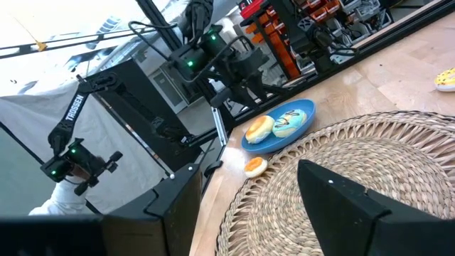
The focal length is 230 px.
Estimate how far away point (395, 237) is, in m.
0.05
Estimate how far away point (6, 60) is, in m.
2.61
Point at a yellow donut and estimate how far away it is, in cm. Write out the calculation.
Location: (259, 130)
Edges: (247, 141), (271, 117)
Apparent span = √((271 − 247)² + (141 − 117)²) = 34 px
True span ≈ 7.9 cm
Distance = focal length × true span / apparent span = 230 × 7.9 / 34 = 53.4 cm
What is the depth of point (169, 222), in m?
0.06
